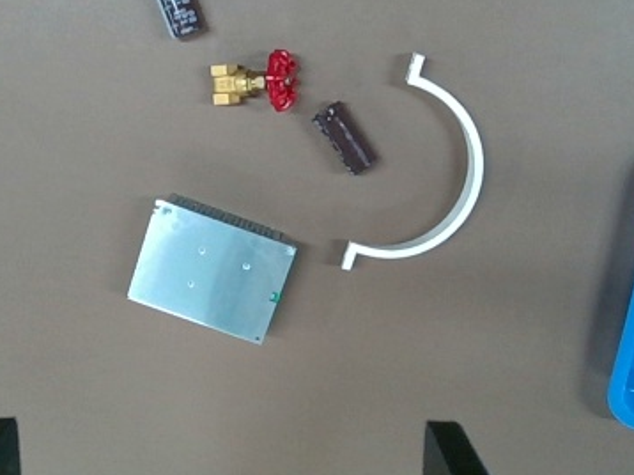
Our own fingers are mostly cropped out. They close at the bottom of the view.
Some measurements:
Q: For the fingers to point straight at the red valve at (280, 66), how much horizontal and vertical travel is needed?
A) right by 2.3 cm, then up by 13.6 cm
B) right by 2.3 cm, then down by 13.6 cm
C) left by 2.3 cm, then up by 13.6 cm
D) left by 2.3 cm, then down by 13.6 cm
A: A) right by 2.3 cm, then up by 13.6 cm
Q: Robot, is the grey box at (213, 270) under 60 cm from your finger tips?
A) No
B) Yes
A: B) Yes
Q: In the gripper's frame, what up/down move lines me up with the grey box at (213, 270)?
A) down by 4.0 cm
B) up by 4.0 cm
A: A) down by 4.0 cm
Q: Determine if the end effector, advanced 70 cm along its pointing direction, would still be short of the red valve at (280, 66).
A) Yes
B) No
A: B) No
